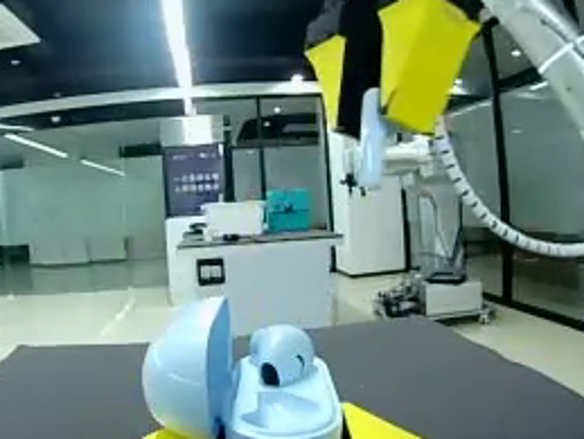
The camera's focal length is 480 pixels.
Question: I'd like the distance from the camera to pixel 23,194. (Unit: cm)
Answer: About 477.5 centimeters.

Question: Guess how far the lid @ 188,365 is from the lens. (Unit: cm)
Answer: About 9.4 centimeters.

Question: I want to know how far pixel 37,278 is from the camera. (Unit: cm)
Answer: About 460.2 centimeters.

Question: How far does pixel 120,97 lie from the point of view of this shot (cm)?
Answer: About 494.6 centimeters.

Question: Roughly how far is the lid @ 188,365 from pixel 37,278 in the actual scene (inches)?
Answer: About 209.0 inches.

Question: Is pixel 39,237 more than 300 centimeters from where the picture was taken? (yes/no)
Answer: Yes.

